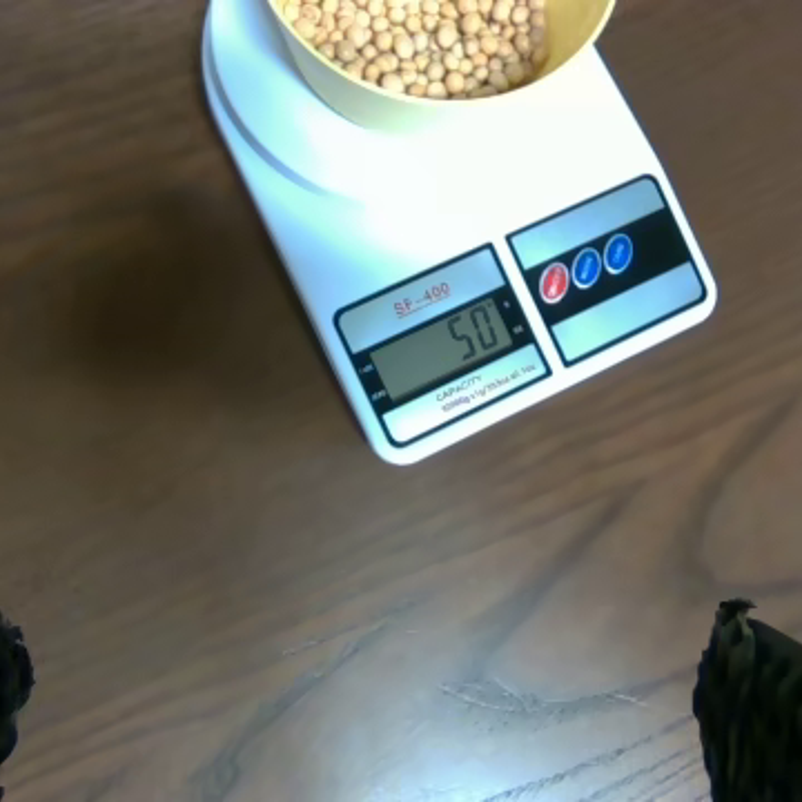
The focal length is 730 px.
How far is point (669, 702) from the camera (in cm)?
27.2
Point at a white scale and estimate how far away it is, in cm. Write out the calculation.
Position in the image: (491, 255)
Endpoints: (276, 249), (616, 88)
Size in the image = √((616 − 276)² + (249 − 88)²) = 376 px
Physical size ≈ 15.1 cm
Depth = focal length × physical size ÷ size in the image = 730 × 15.1 ÷ 376 = 29.3 cm
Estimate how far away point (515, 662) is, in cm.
27.0
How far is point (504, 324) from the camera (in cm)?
27.3
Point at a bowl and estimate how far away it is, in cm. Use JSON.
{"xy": [373, 108], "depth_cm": 22.7}
